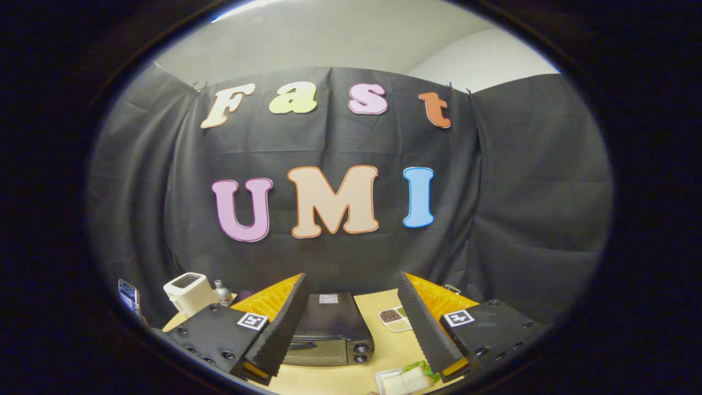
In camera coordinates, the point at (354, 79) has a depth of 28 inches.
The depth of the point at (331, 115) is 28 inches.
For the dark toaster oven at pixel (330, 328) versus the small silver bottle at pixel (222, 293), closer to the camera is the dark toaster oven.
